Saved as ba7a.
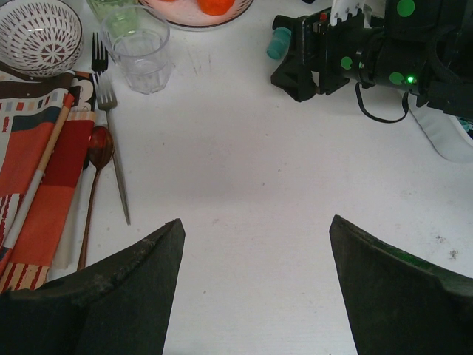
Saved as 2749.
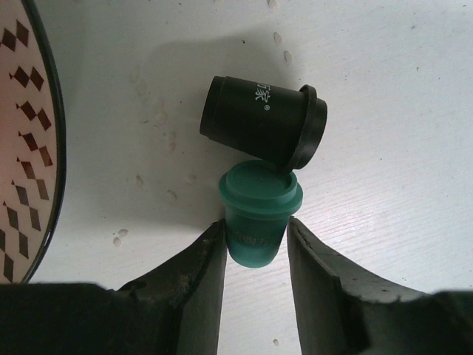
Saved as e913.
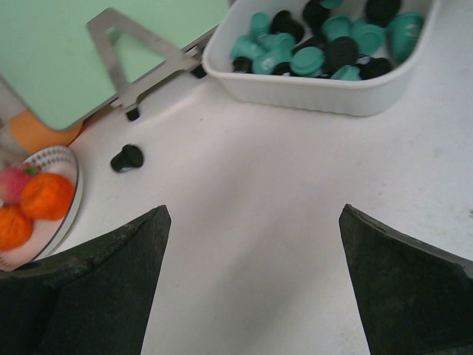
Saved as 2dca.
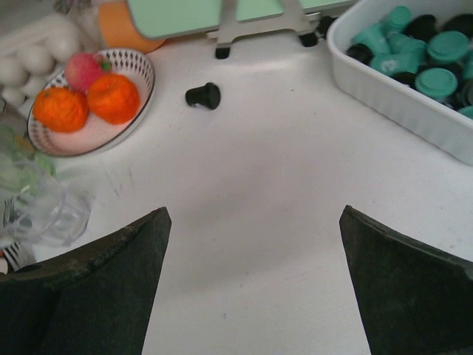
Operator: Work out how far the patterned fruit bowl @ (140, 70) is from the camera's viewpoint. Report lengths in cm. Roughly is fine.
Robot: 45 centimeters
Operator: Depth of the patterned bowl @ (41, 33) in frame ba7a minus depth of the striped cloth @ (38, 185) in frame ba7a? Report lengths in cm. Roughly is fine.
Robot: 6 centimeters
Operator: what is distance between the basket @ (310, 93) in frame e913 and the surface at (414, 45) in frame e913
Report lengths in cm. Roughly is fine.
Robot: 12 centimeters
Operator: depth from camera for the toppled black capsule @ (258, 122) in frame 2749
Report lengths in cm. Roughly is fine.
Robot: 10 centimeters
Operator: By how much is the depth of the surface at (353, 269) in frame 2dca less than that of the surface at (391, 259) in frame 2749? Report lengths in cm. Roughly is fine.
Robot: 4 centimeters
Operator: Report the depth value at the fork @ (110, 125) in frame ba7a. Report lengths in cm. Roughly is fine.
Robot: 41 centimeters
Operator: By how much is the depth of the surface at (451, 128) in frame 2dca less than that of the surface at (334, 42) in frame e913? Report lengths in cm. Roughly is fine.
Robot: 5 centimeters
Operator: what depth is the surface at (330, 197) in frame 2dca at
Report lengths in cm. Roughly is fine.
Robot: 31 centimeters
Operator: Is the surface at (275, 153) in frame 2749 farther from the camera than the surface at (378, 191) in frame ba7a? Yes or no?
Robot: no
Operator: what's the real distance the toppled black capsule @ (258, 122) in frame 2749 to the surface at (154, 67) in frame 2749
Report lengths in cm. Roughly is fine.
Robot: 4 centimeters
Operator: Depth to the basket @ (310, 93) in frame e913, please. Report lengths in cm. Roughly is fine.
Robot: 30 centimeters
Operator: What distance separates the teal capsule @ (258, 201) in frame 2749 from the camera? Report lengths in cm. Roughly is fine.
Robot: 11 centimeters
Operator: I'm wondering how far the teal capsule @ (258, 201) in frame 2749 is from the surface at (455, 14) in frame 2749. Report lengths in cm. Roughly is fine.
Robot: 10 centimeters
